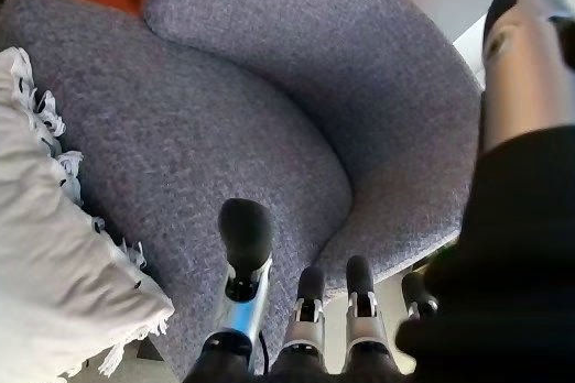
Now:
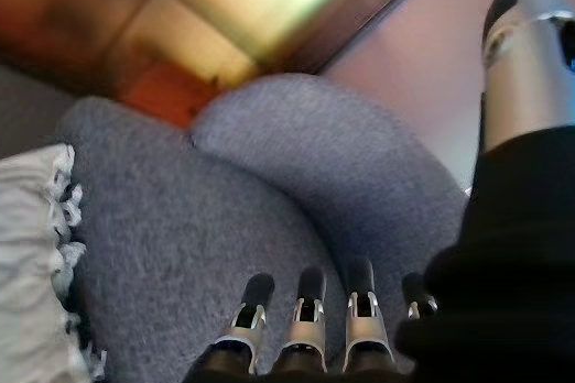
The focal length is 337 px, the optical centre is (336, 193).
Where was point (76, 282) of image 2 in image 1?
[85, 190]
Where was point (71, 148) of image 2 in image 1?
[22, 51]
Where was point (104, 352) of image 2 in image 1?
[139, 244]
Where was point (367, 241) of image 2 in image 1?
[357, 114]
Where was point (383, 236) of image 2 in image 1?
[373, 105]
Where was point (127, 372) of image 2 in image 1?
[167, 255]
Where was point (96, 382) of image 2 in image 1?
[141, 269]
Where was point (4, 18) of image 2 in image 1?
out of view
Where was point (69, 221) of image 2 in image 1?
[54, 132]
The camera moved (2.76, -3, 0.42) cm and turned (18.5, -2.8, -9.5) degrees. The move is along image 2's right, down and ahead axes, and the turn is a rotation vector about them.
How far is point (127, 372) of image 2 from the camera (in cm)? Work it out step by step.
In image 1: (167, 255)
Lens distortion: small
Corrected for the turn = (167, 255) rotated by (-18.5, 2.8, 9.5) degrees = (153, 344)
Disparity in y = 344 - 372 = -28 px
Pixels from centre = 344 - 193 = 151 px
Depth = (focal length * move down - pixels from centre * move ahead) / disparity = (337 * (-3) - 151 * 0.42) / (-28) = (-1011 - 63.42) / (-28) = -1074.42 / (-28) = 38.4 cm
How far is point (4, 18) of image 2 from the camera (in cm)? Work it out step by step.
In image 1: out of view, so can't triangulate
Estimated depth: about 82.9 cm
